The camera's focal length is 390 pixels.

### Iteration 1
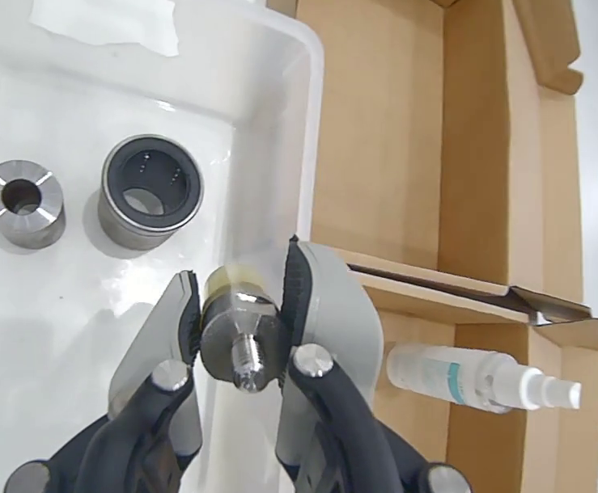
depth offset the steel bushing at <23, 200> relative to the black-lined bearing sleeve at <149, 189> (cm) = -5.2

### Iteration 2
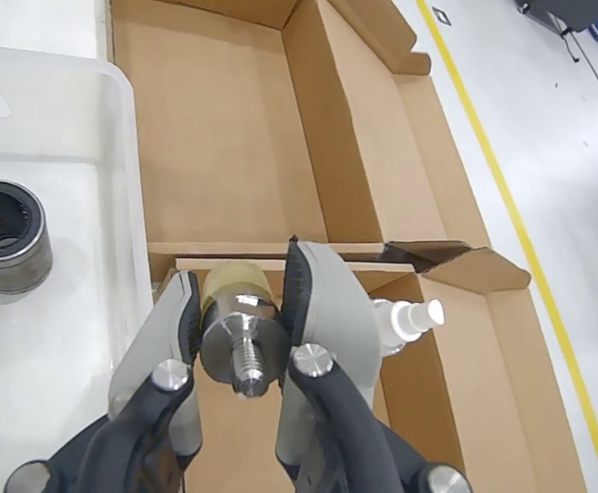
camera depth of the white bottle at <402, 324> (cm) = 24.8
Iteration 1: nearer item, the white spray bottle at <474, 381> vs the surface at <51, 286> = surface at <51, 286>
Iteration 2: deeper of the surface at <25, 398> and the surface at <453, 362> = surface at <453, 362>

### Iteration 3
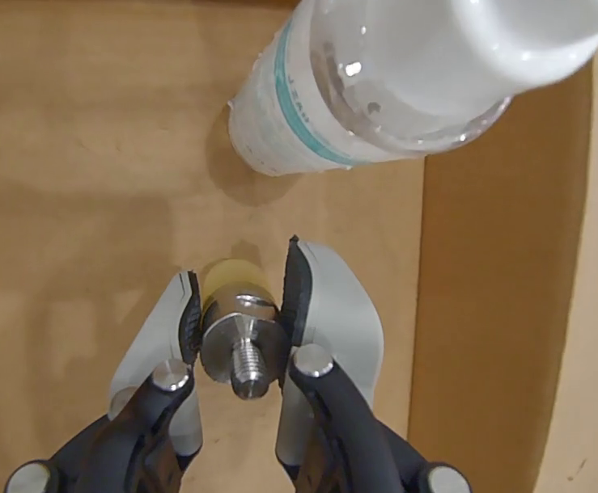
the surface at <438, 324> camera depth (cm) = 17.7

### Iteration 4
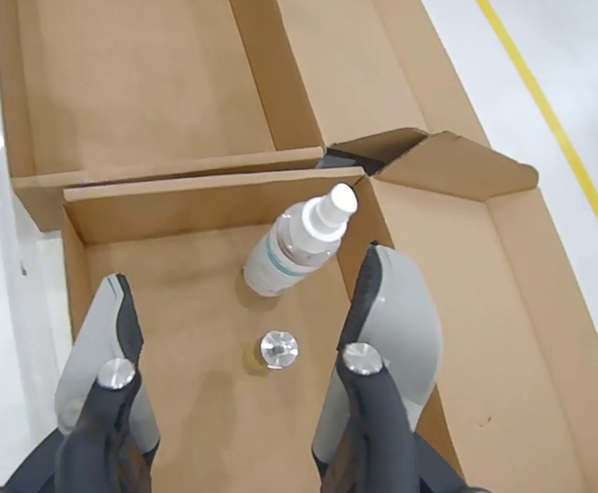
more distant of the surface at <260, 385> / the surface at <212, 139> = surface at <212, 139>

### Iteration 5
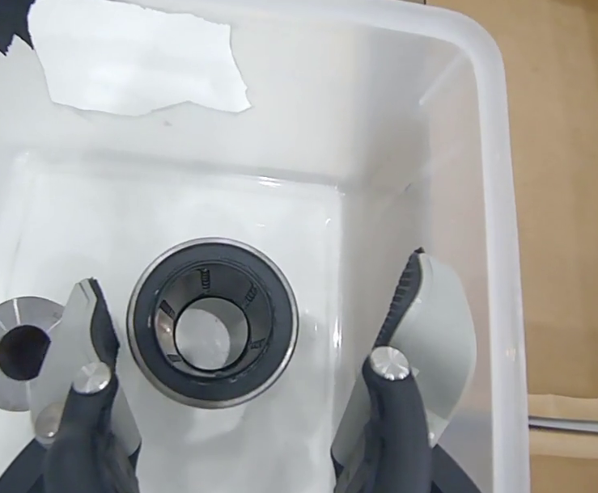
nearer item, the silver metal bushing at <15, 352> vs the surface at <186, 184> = silver metal bushing at <15, 352>
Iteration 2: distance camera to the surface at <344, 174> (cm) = 38.8
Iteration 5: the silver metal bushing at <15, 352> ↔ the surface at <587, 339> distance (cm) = 27.3
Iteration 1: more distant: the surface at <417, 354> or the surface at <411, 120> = surface at <411, 120>
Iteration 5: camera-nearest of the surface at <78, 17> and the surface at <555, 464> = surface at <78, 17>
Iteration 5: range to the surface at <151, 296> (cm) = 11.1
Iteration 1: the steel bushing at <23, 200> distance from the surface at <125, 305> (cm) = 8.8
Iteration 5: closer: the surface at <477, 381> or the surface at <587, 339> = surface at <477, 381>
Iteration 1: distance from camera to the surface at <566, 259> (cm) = 51.1
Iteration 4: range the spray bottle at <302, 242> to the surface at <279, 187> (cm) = 7.7
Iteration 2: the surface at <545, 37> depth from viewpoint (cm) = 334.3
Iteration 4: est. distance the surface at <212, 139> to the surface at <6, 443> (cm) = 27.7
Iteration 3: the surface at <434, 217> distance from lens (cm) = 17.6
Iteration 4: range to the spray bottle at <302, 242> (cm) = 22.0
